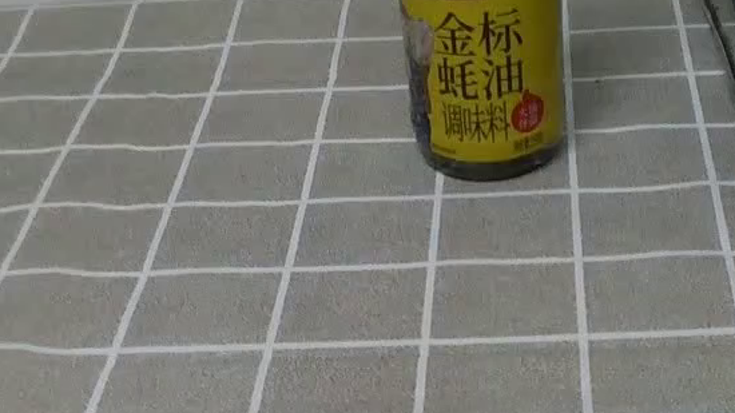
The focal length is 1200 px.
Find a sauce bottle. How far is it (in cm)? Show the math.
Location: (480, 54)
Opposite edges: (404, 34), (563, 31)
Size in pixels = sqrt((563 - 404)^2 + (34 - 31)^2) = 159 px
Physical size ≈ 5.5 cm
Distance = focal length * physical size / size in pixels = 1200 * 5.5 / 159 = 41.5 cm
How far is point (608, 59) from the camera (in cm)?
49.5
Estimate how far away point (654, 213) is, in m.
0.415
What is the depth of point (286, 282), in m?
0.397
